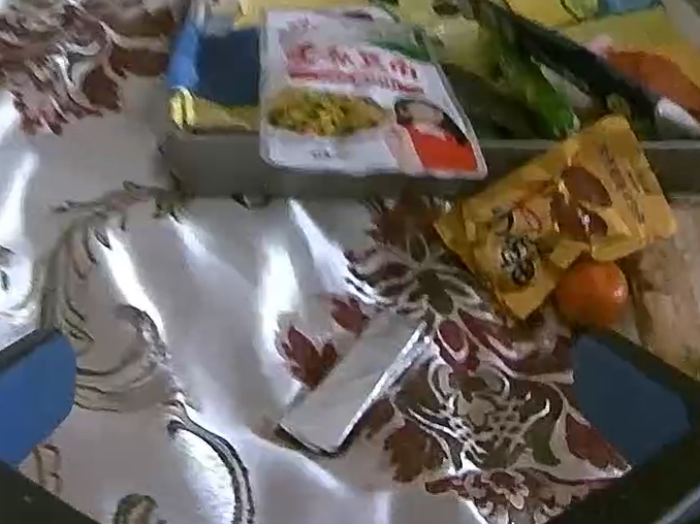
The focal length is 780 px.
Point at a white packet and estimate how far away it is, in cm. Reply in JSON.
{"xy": [353, 92], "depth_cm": 36.4}
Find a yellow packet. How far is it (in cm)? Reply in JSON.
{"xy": [587, 199], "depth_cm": 33.4}
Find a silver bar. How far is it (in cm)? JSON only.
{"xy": [324, 418], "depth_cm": 26.4}
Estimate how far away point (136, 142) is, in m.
0.374
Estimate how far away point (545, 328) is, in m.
0.324
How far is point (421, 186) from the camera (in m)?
0.360
